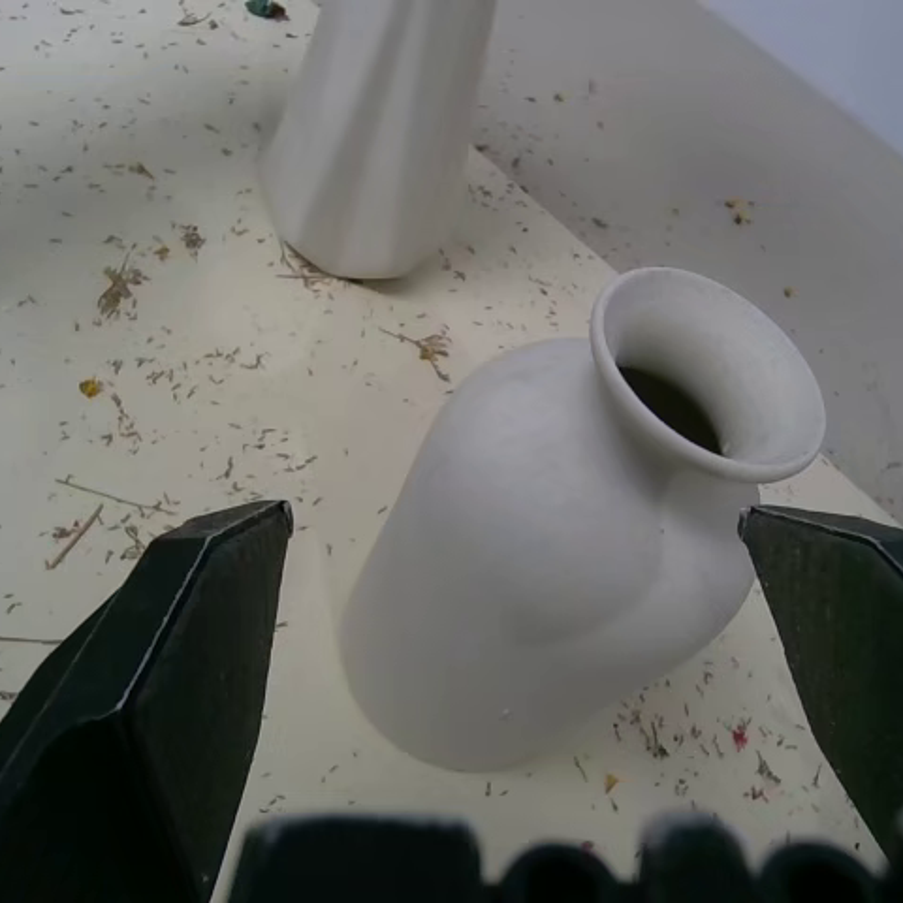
Looking at the picture, what's the actual width of the shorter white vase? A rough figure will do.
Answer:
69 mm
